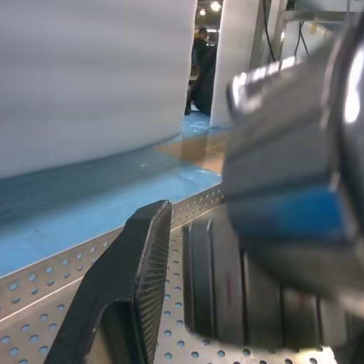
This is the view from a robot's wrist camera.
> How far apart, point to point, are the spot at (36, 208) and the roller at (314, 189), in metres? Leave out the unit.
0.434
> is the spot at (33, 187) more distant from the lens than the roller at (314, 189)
yes
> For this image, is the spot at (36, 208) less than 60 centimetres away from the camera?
yes
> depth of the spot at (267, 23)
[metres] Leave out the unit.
0.887
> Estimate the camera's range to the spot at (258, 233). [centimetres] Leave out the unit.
6.3
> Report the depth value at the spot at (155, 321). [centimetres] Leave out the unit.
7.3
